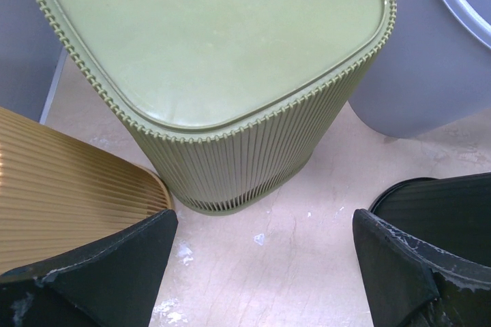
Still short of the green ribbed plastic basket at x=224, y=78 after the jaws advance 1in straight ahead?

yes

How far must I translate sideways so my jaws align with the black container at x=429, y=227, in inches? Leave out the unit. Count right as positive.

7.3

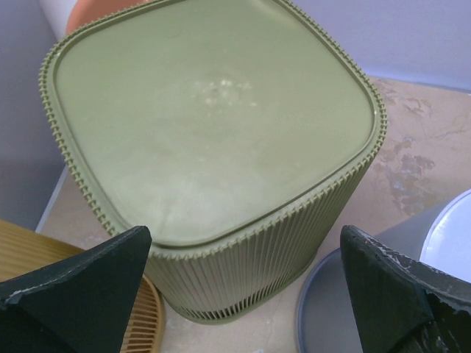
Still short of the green ribbed plastic basket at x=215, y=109 after the jaws advance 2.2in straight ahead?

yes

How far must I translate sideways so my jaws align with the green ribbed plastic basket, in inches? Leave out the unit. Positive means right.

-0.9

